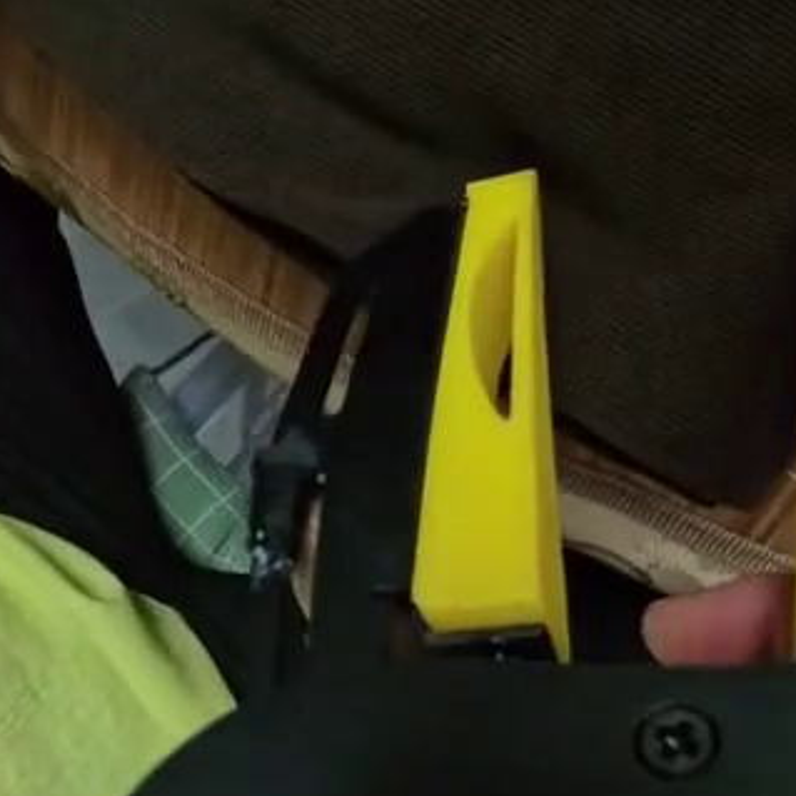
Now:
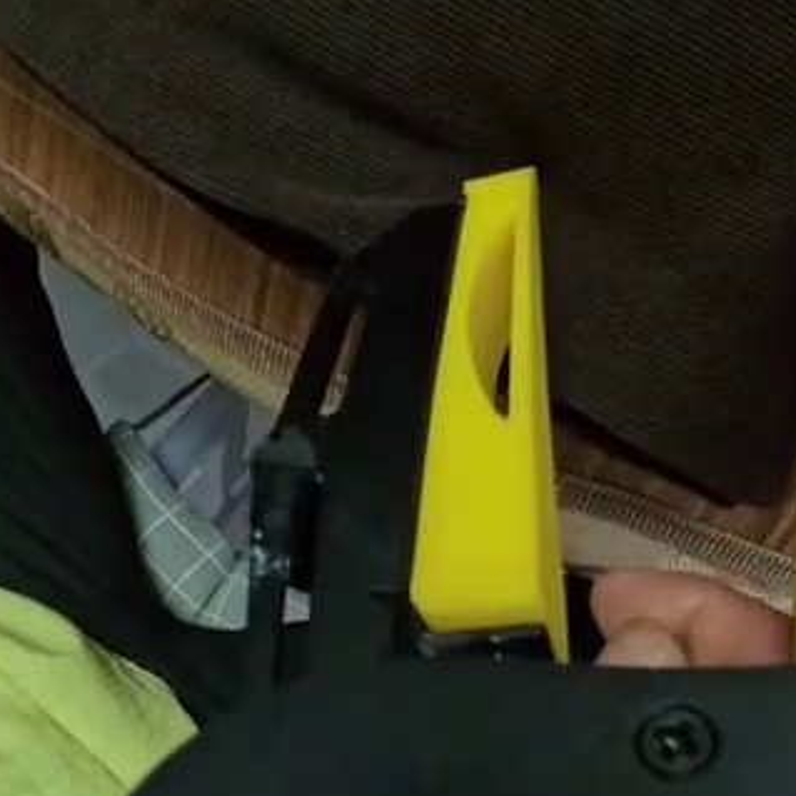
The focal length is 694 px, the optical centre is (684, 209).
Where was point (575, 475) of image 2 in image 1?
[572, 476]
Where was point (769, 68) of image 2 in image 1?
[766, 86]
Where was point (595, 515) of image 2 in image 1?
[592, 511]
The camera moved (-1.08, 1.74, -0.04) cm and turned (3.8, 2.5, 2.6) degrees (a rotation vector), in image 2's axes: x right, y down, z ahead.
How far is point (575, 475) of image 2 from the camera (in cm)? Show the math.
In image 1: (572, 476)
Lens distortion: too large to triangulate
Estimated depth ~ 26.5 cm
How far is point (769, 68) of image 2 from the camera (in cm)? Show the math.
In image 1: (766, 86)
Lens distortion: small
Without the rotation = (766, 86) rotated by (-3.8, -2.5, -2.6) degrees = (730, 131)
Shift in y = 131 - 68 = 63 px
Pixels from centre = 131 - 209 = -78 px
Depth = (focal length * move down - pixels from centre * move ahead) / shift = (694 * 1.74 - (-78) * (-0.04)) / 63 = (1207.56 - 3.12) / 63 = 1204.44 / 63 = 19.1 cm
